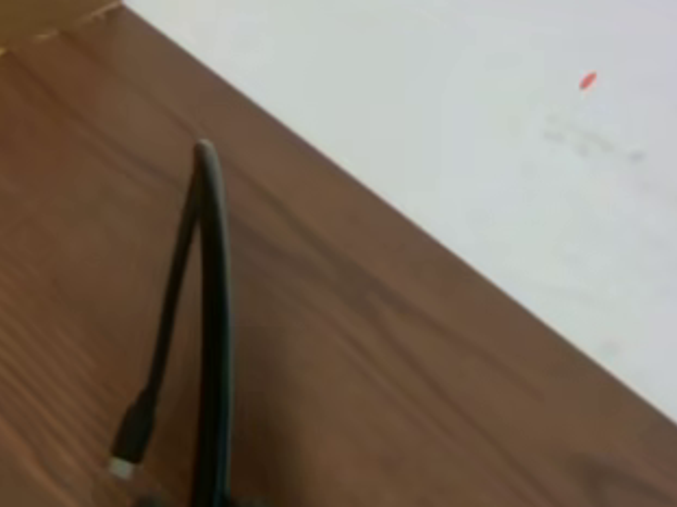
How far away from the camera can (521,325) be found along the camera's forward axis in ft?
1.877

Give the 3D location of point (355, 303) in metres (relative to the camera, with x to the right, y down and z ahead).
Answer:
(0.010, 0.036, 0.512)

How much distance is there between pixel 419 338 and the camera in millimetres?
518

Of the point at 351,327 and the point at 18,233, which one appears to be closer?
the point at 18,233

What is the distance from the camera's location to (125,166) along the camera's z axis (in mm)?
498

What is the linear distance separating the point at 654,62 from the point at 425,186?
17.2 cm

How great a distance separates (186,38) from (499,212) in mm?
295

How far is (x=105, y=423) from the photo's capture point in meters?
0.374

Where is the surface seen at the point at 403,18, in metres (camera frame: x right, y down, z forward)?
(0.042, -0.162, 0.512)

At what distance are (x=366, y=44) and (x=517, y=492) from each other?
1.065 feet

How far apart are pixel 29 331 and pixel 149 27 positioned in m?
0.329

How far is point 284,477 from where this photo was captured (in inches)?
15.91

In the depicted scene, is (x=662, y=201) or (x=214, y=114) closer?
(x=662, y=201)

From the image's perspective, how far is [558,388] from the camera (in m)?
0.547

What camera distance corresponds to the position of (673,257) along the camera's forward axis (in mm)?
515

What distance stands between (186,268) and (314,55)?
0.668 ft

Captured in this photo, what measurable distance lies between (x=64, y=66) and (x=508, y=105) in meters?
0.331

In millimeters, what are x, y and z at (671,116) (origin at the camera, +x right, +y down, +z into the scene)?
(195, -82, 473)

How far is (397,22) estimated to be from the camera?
1.694 feet

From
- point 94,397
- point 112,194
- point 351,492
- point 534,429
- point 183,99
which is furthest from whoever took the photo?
point 183,99

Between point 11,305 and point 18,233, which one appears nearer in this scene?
point 11,305

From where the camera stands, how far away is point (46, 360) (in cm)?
38.1

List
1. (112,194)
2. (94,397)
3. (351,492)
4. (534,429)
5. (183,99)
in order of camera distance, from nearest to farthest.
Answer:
(94,397) < (351,492) < (112,194) < (534,429) < (183,99)
